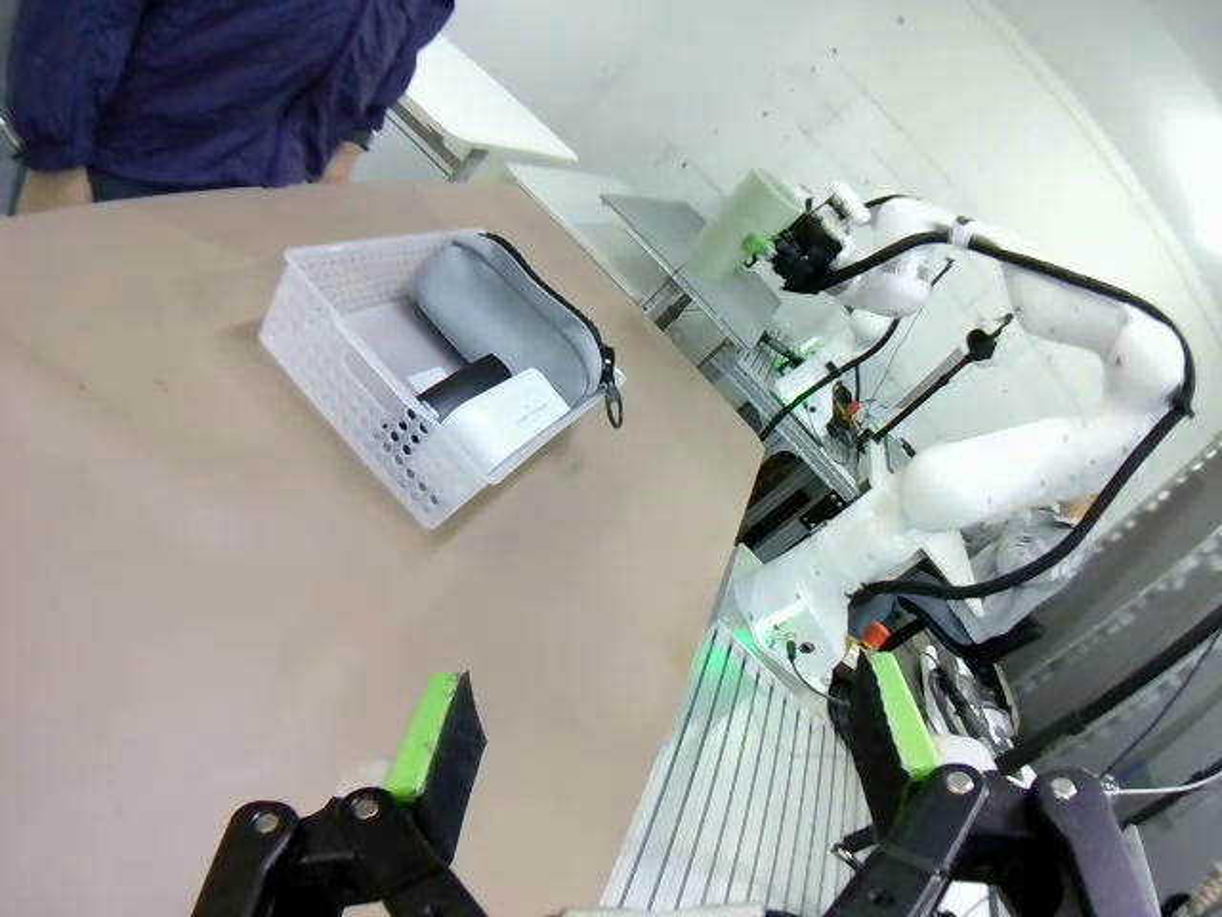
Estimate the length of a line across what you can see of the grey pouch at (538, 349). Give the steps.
Actual size ≈ 24.7 cm
Opposite edges: (437, 253), (617, 424)
Size in pixels = √((617 − 437)² + (424 − 253)²) = 248 px
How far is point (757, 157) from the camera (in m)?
2.736
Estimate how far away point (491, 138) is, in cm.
118.6
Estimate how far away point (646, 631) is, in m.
0.570
